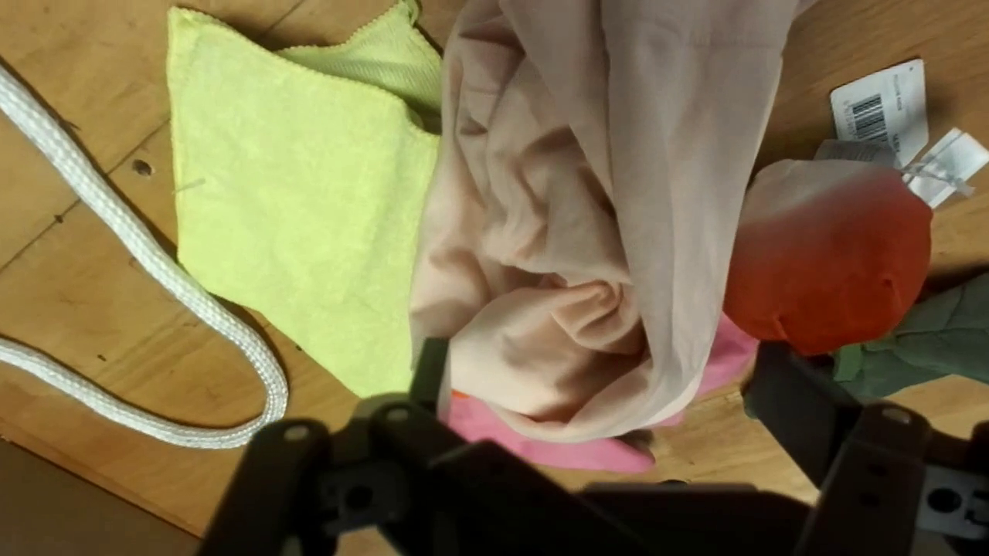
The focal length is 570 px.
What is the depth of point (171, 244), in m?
0.319
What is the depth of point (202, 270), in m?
0.315
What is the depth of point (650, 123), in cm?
17.3
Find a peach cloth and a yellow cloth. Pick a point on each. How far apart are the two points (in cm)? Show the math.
Peach cloth: pixel (609, 93), depth ≈ 17.1 cm
Yellow cloth: pixel (304, 144), depth ≈ 24.0 cm
Gap in the image plane ≈ 11.6 cm
Depth gap = 24.0 − 17.1 = 6.9 cm
Straight-line distance = √(gap in the image plane² + depth gap²) = √(11.6² + 6.9²) = 13.5 cm
